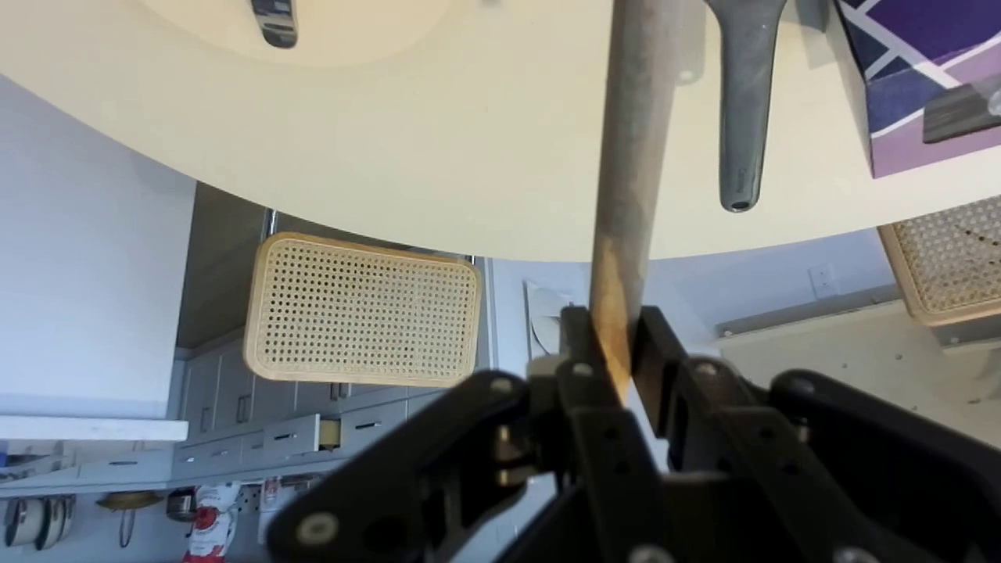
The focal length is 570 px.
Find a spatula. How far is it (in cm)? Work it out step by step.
Pixel: (635, 141)
Endpoints: (597, 196), (657, 202)
Size in pixels = sqrt((657 - 597)**2 + (202 - 196)**2) = 60 px
Physical size ~ 1.4 cm
Depth = focal length * physical size / size in pixels = 570 * 1.4 / 60 = 13.3 cm
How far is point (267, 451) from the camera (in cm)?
279.3
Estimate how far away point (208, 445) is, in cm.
330.2
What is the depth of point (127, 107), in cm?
45.0
